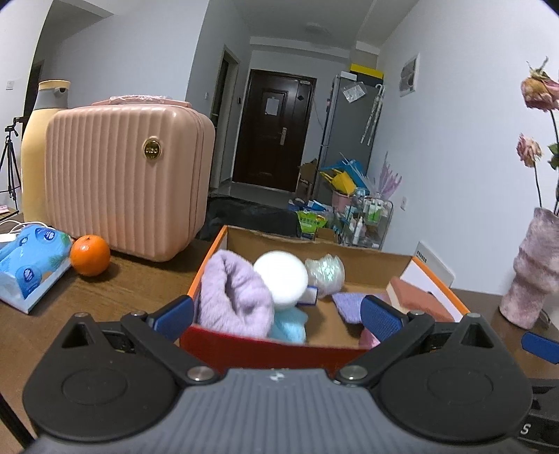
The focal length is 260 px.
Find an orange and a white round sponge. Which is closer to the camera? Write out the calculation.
Orange: at (90, 254), depth ≈ 28.9 cm
White round sponge: at (282, 271), depth ≈ 26.2 cm
Depths: 26.2 < 28.9
Answer: white round sponge
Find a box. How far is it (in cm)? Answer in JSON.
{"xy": [338, 349], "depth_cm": 19.0}
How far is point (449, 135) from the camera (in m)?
1.128
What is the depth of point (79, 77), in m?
2.131
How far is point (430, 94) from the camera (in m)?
1.338
